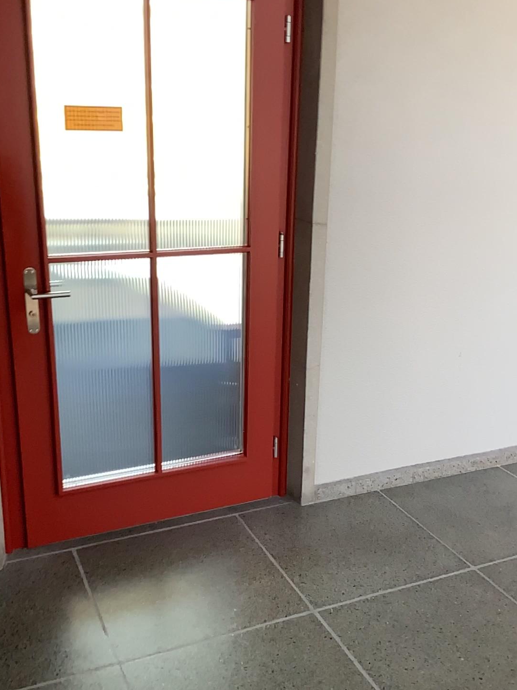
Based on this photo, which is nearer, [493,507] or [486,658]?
[486,658]

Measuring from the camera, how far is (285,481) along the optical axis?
10.8 ft

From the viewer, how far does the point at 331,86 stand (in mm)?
2819

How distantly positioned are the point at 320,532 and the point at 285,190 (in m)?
1.36

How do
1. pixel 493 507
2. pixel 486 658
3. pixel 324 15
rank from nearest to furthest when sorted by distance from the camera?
pixel 486 658
pixel 324 15
pixel 493 507

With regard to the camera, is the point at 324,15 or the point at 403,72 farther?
the point at 403,72

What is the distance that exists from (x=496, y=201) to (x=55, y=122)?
187cm

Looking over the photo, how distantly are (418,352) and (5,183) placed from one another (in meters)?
1.84

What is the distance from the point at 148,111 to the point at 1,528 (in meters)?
1.58

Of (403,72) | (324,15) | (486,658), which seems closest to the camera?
(486,658)

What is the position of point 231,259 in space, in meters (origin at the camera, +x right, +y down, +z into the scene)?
(-0.10, -0.33, 2.92)

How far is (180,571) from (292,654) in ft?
1.91

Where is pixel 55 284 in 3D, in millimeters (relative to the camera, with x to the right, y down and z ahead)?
(-712, -212, 2677)

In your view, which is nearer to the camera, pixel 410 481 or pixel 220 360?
pixel 220 360

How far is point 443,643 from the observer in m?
2.44

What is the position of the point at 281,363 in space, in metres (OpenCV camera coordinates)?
(0.09, 0.08, 3.13)

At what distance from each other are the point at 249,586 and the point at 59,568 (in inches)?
27.4

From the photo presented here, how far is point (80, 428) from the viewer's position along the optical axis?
2883 mm

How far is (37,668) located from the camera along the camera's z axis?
2.27 metres

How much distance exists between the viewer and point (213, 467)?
10.4ft

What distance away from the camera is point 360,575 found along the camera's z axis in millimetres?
2790

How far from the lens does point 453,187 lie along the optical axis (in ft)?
10.5

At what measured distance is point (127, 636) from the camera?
2429mm
